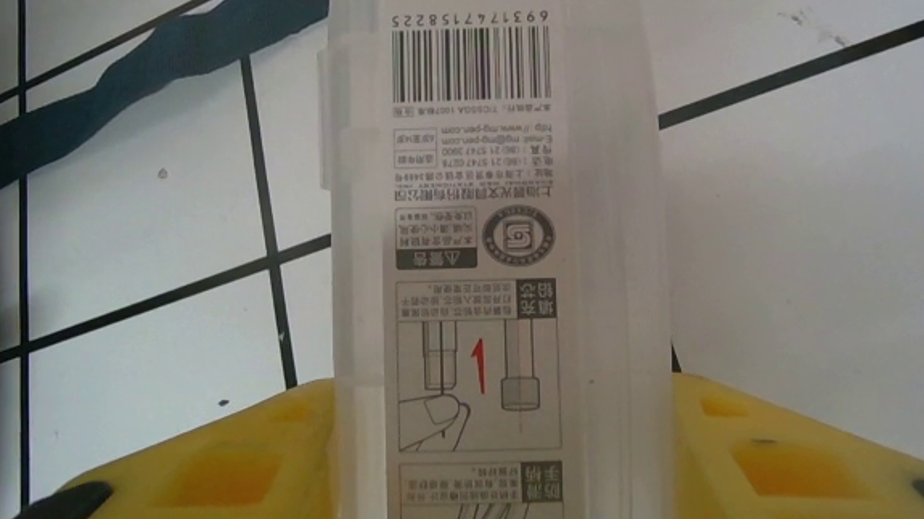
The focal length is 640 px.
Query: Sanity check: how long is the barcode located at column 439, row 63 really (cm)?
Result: Around 1.9cm, longest side.
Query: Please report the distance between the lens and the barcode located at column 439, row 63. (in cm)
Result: Roughly 7.7cm.
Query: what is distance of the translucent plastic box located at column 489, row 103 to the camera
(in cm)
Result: Estimated at 7.6cm.
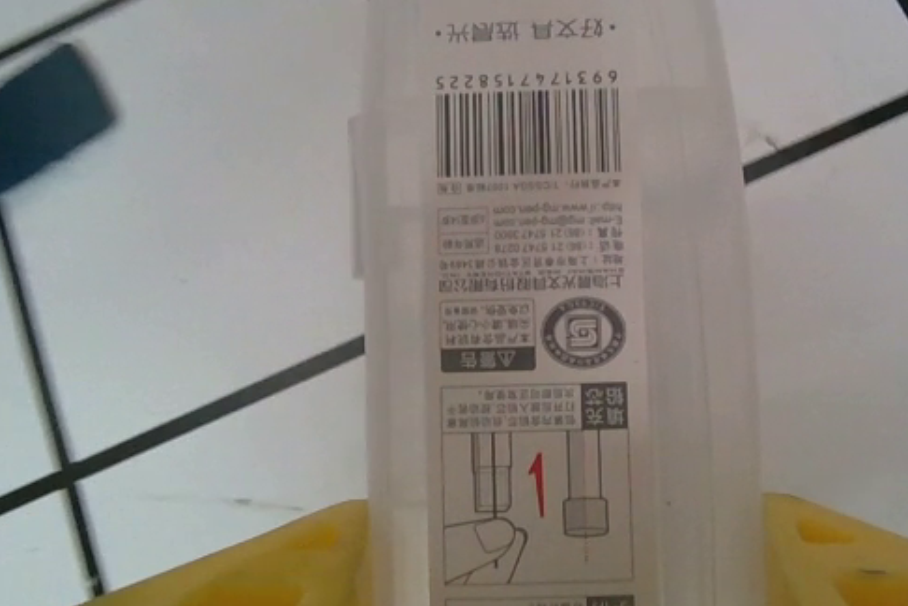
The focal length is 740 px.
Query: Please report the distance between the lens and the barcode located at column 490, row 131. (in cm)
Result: Roughly 7.7cm.
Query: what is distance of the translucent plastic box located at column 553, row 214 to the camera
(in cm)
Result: Estimated at 7.5cm.
